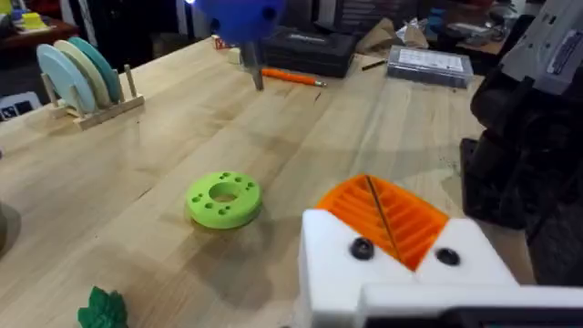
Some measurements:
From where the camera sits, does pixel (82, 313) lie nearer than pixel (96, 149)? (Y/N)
Y.
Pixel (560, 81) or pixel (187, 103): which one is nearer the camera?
pixel (560, 81)
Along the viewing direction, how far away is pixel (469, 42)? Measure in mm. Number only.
1360
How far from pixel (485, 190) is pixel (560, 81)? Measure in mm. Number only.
160
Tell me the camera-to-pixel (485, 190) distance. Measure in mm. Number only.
440
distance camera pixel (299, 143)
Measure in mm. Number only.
536
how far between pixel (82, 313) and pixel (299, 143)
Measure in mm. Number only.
360
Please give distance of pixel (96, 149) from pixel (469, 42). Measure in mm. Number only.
1430
